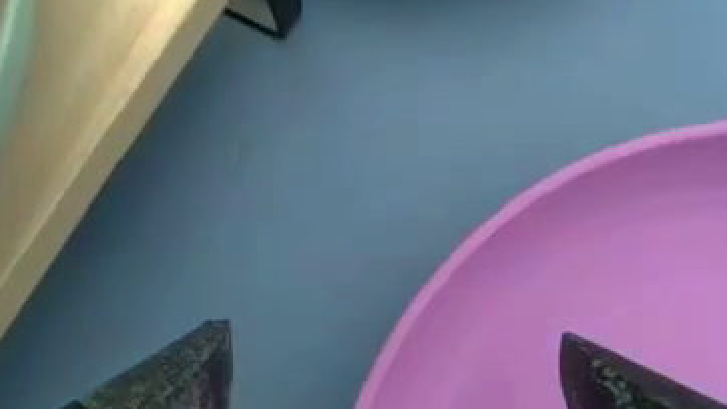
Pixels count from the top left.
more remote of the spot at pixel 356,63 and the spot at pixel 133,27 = The spot at pixel 356,63.
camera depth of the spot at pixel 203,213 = 17 cm.
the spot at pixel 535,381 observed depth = 15 cm.
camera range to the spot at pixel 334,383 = 16 cm.
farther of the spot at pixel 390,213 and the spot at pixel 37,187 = The spot at pixel 390,213.
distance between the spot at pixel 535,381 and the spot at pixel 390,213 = 5 cm.
